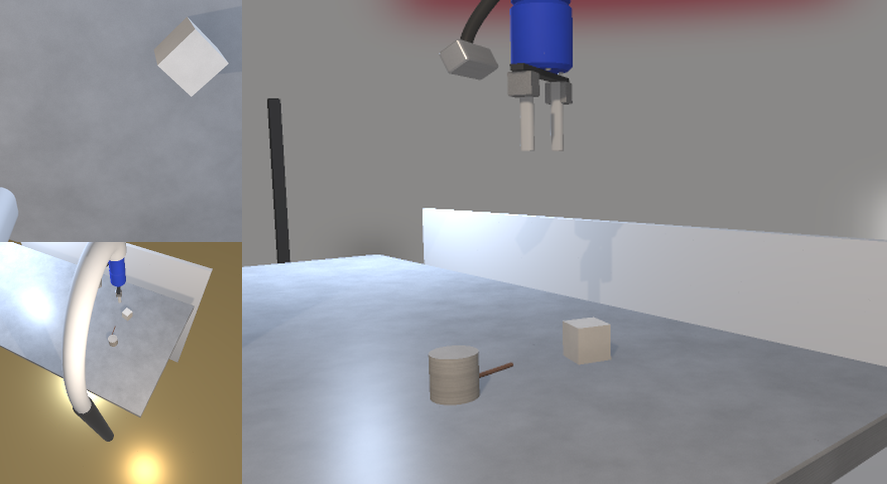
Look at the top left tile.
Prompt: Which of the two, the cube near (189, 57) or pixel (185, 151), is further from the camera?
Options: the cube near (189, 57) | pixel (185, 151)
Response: pixel (185, 151)

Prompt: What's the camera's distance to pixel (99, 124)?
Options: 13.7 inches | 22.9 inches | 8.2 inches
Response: 13.7 inches

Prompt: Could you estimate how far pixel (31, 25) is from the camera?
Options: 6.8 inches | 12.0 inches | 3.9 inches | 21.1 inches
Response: 12.0 inches

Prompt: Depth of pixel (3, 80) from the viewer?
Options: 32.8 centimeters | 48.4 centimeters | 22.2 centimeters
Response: 32.8 centimeters

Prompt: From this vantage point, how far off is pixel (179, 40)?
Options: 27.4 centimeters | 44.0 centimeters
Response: 27.4 centimeters

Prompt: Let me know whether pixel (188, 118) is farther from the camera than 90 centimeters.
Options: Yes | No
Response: No

